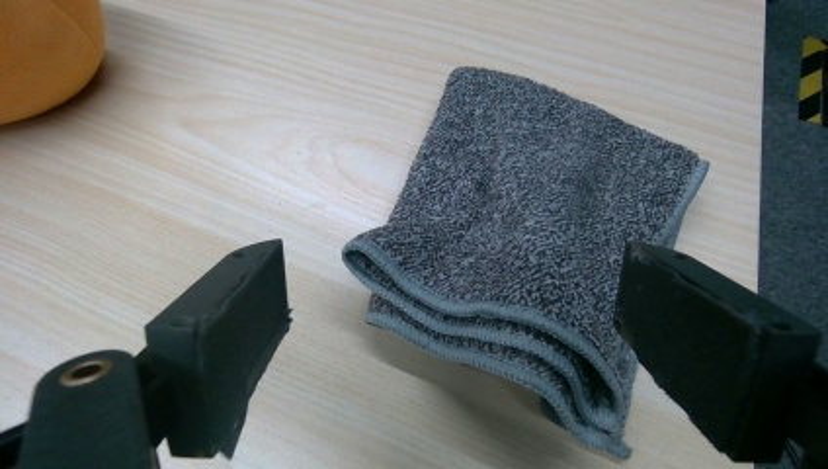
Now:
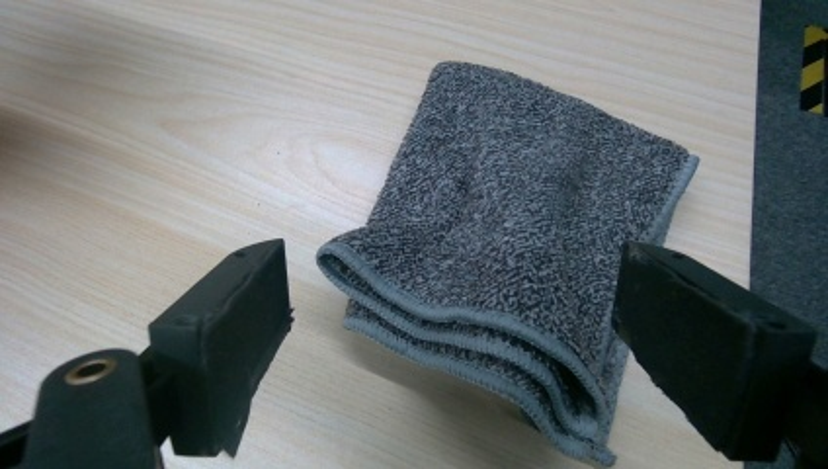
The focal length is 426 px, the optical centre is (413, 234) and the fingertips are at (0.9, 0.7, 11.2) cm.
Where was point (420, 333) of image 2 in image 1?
[443, 327]
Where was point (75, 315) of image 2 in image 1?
[102, 308]
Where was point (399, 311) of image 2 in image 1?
[422, 307]
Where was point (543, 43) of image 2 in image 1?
[556, 50]
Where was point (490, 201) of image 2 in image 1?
[510, 202]
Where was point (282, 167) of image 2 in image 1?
[302, 167]
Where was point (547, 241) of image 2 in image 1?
[567, 239]
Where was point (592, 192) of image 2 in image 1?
[606, 194]
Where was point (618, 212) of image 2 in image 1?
[631, 213]
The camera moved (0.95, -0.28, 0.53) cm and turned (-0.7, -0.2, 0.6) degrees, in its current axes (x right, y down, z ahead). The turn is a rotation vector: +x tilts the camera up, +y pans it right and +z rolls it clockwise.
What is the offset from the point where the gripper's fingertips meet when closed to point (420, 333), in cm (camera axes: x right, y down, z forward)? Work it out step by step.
In image 1: (443, 327)
Lens distortion: small
Corrected for the turn = (443, 327) rotated by (0.7, 0.2, -0.6) degrees = (445, 321)
Parallax in x = 445 - 420 = 25 px
Pixels from centre = 445 - 413 = 32 px
Depth = (focal length × move right - pixels from centre × move ahead) / parallax = (426 × 0.95 - 32 × 0.53) / 25 = (404.7 - 16.96) / 25 = 387.74 / 25 = 15.5 cm
Right of the camera = (x - centre x) × depth / focal length = (420 - 413) × 15.5 / 426 = 0.3 cm
Down from the camera = (y - centre y) × depth / focal length = (333 - 234) × 15.5 / 426 = 3.6 cm
Offset = (right, down, depth) - fingertips = (0.3, 3.6, 15.5) - (0.9, 0.7, 11.2) = (-0.6, 2.9, 4.3) cm
Would closing now pinch that exact spot? no
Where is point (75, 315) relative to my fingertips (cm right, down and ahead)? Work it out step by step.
In image 1: (102, 308)
Lens distortion: small
Corrected for the turn = (102, 308) rotated by (0.7, 0.2, -0.6) degrees = (106, 306)
Parallax in x = 106 - 75 = 31 px
Pixels from centre = 106 - 413 = -307 px
Depth = (focal length × move right - pixels from centre × move ahead) / parallax = (426 × 0.95 - (-307) × 0.53) / 31 = (404.7 - (-162.71)) / 31 = 567.41 / 31 = 18.3 cm
Right of the camera ≈ -14.7 cm
Down from the camera ≈ 3.5 cm
Offset = (right, down, depth) - fingertips = (-14.7, 3.5, 18.3) - (0.9, 0.7, 11.2) = (-15.6, 2.8, 7.1) cm
Would closing now pinch that exact spot? no
